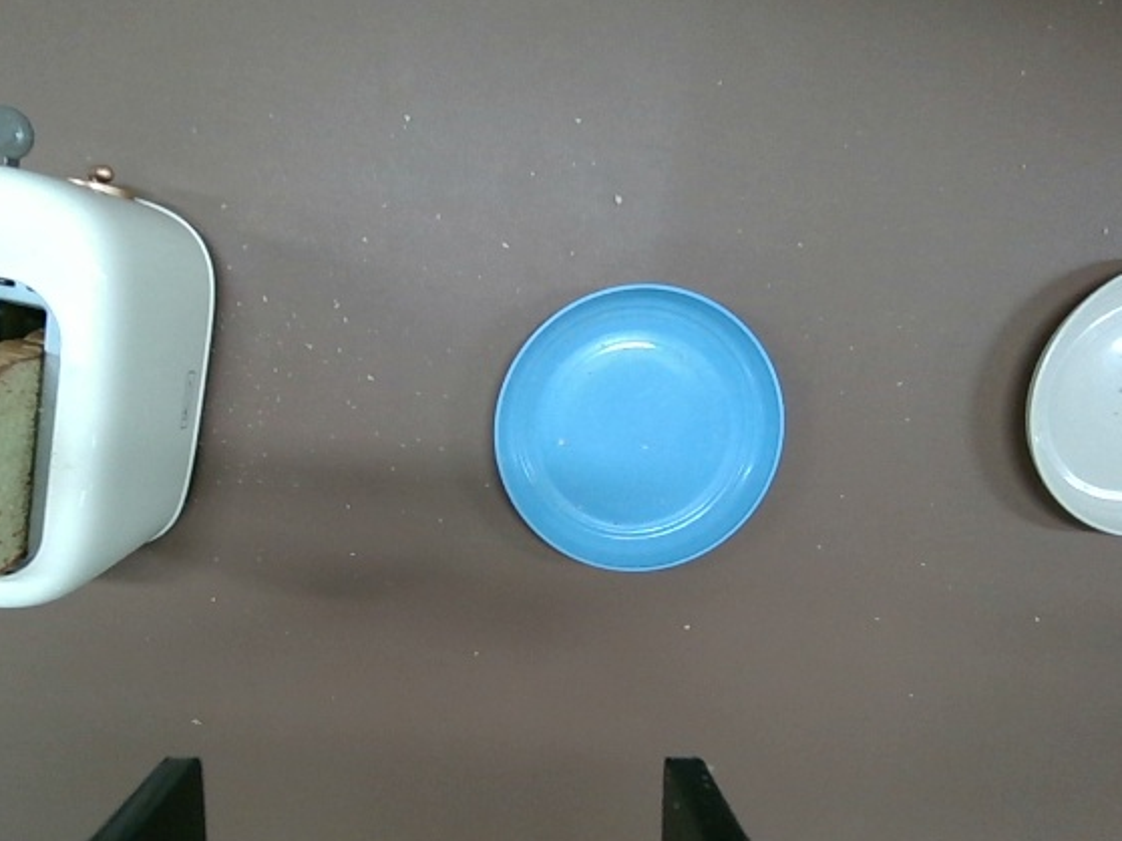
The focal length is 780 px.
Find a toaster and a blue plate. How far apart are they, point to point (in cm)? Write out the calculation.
Toaster: at (11, 250), depth ≈ 36.3 cm
Blue plate: at (642, 399), depth ≈ 54.3 cm
Offset across the image ≈ 33.6 cm
Depth offset = 54.3 - 36.3 = 18.0 cm
Total distance = sqrt(offset across the image^2 + depth offset^2) = sqrt(33.6^2 + 18.0^2) = 38.1 cm
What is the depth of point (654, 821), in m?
0.62
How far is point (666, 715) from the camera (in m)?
0.60
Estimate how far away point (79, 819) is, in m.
0.61
